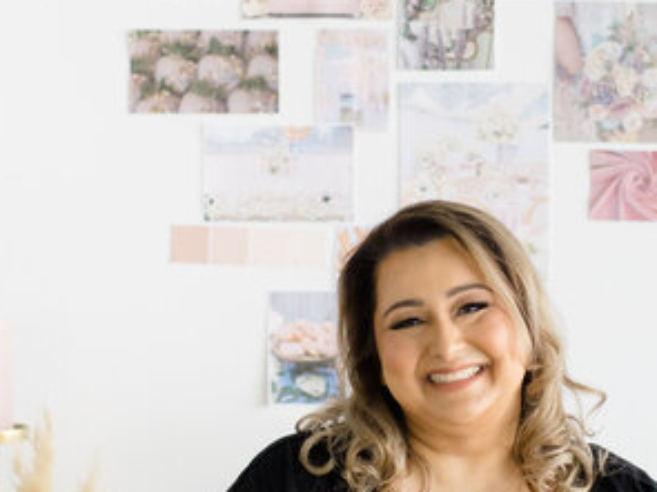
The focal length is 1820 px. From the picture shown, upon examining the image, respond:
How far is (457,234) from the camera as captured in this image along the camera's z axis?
2.39 meters

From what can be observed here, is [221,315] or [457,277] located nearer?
[457,277]

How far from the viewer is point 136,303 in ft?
9.41

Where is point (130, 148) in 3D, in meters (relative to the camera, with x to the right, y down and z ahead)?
(-0.31, -0.15, 2.86)

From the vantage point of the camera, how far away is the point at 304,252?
2.86 m

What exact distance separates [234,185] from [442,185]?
0.32m

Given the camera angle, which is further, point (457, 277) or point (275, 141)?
point (275, 141)

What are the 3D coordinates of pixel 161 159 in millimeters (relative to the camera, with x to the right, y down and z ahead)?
(-259, -135, 2860)

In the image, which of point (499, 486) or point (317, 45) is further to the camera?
point (317, 45)

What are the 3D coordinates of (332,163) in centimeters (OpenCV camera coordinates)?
(1, -13, 285)

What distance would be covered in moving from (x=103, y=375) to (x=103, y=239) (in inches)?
8.4

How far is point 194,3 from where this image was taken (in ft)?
9.37

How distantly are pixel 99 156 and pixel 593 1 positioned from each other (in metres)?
0.81

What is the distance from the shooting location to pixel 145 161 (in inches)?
113

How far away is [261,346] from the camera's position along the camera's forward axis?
2.86 metres

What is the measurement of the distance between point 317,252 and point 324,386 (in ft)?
0.69

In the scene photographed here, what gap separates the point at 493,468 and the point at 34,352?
82cm

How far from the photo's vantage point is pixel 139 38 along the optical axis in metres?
2.86

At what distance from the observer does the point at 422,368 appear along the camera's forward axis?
236 cm

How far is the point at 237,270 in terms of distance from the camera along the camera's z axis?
9.38 feet

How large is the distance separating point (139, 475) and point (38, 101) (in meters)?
0.60
